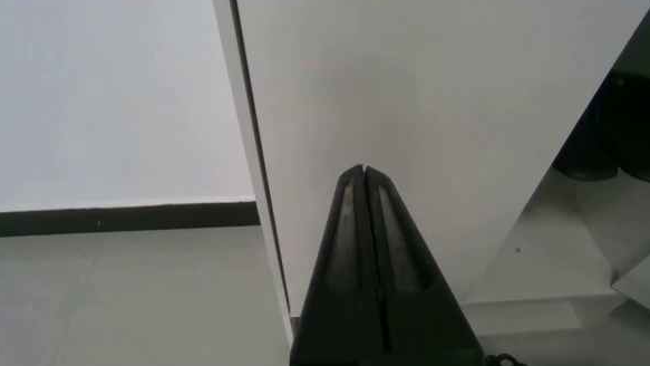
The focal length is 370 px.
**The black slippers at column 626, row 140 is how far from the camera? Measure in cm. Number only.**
38.1

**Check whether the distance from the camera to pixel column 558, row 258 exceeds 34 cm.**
yes

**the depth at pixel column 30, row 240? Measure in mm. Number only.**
712

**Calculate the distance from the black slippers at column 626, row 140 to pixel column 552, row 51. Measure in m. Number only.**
0.253

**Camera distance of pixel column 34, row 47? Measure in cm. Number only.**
47.4

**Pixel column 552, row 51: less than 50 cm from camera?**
yes

